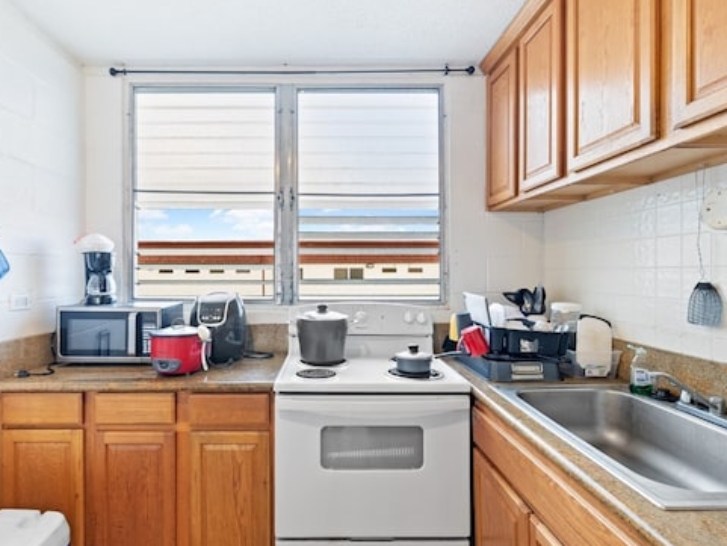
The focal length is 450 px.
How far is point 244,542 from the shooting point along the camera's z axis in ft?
5.63

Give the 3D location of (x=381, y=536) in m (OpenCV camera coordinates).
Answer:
(0.06, 0.97, 1.64)

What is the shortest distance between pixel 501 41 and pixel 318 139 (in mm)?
998

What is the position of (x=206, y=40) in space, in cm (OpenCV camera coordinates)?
(-76, -111, 216)

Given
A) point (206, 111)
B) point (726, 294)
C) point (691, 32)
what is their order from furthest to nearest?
point (206, 111) > point (726, 294) > point (691, 32)

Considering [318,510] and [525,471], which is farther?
[318,510]

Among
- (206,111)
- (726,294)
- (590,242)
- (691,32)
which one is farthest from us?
(206,111)

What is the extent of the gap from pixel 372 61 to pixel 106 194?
1.59m

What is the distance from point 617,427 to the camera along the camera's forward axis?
161 centimetres

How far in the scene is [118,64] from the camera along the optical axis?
2.37 metres

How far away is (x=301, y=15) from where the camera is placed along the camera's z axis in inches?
78.4

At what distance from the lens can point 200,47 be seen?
223 cm

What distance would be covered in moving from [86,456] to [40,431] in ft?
0.67

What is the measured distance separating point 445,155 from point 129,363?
194cm

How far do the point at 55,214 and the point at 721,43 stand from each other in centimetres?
247

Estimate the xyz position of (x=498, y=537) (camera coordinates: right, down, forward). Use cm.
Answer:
(43, 85, 146)

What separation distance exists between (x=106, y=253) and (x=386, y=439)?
1.58m

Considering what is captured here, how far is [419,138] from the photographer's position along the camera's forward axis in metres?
2.59

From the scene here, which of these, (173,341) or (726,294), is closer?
(726,294)

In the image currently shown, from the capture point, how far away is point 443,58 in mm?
2440

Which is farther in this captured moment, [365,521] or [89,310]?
[89,310]

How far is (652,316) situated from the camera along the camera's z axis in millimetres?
1713

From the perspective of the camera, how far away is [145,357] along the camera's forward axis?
198 centimetres
